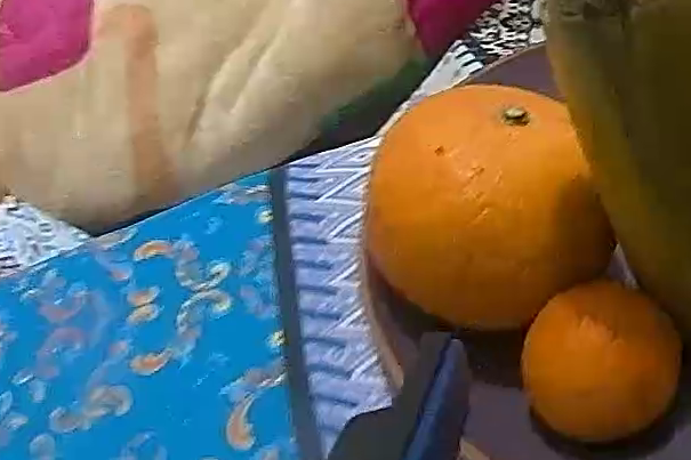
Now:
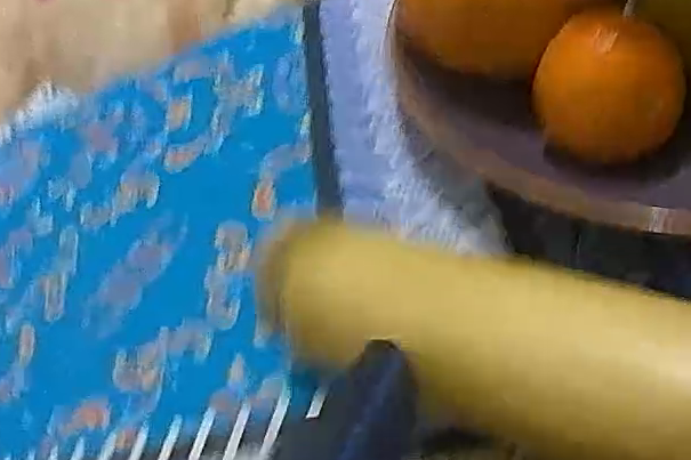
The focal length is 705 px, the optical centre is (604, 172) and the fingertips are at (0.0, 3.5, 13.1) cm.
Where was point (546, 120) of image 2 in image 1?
[534, 405]
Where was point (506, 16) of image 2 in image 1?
[489, 288]
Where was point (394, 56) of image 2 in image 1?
[369, 285]
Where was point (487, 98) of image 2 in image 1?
[469, 349]
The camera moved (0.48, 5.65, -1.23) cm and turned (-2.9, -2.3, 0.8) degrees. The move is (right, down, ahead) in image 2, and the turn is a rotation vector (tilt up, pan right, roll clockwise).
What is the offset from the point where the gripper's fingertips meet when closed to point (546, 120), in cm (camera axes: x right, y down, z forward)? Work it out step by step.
Match in image 1: (534, 405)
Lens distortion: small
With the camera's turn undone = (534, 405) rotated by (2.9, 2.3, -0.8) degrees = (566, 366)
Shift in y = 366 - 120 = 246 px
Pixels from centre = 366 - 172 = 194 px
Depth = (focal length · move down - pixels from centre · move ahead) / shift = (705 · 5.65 - 194 · (-1.23)) / 246 = (3983.25 - (-238.62)) / 246 = 4221.87 / 246 = 17.2 cm
Right of the camera = (x - centre x) · depth / focal length = (546 - 604) · 17.2 / 705 = -1.4 cm
Down from the camera = (y - centre y) · depth / focal length = (120 - 172) · 17.2 / 705 = -1.3 cm
From the fingertips = (right, down, depth) - fingertips = (-1.4, -1.3, 17.2) - (0.0, 3.5, 13.1) = (-1.4, -4.8, 4.1) cm
Between the fingers? no
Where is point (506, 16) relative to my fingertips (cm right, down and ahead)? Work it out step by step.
Match in image 1: (489, 288)
Lens distortion: small
With the camera's turn undone = (489, 288) rotated by (2.9, 2.3, -0.8) degrees = (520, 252)
Shift in y = 252 - 16 = 236 px
Pixels from centre = 252 - 172 = 80 px
Depth = (focal length · move down - pixels from centre · move ahead) / shift = (705 · 5.65 - 80 · (-1.23)) / 236 = (3983.25 - (-98.4)) / 236 = 4081.65 / 236 = 17.3 cm
Right of the camera = (x - centre x) · depth / focal length = (506 - 604) · 17.3 / 705 = -2.4 cm
Down from the camera = (y - centre y) · depth / focal length = (16 - 172) · 17.3 / 705 = -3.8 cm
From the fingertips = (right, down, depth) - fingertips = (-2.4, -3.8, 17.3) - (0.0, 3.5, 13.1) = (-2.4, -7.3, 4.2) cm
Between the fingers? no
